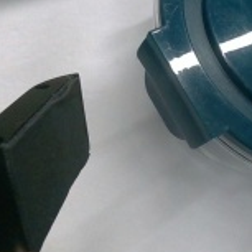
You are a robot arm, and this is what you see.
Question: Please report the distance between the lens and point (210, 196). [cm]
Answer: 19.1

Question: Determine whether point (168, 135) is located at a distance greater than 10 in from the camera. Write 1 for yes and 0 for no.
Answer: 0

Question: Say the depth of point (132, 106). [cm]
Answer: 20.3

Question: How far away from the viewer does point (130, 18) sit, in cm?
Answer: 22.2

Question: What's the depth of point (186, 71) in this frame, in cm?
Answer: 13.8

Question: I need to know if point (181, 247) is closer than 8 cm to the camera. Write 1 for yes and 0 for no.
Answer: 0

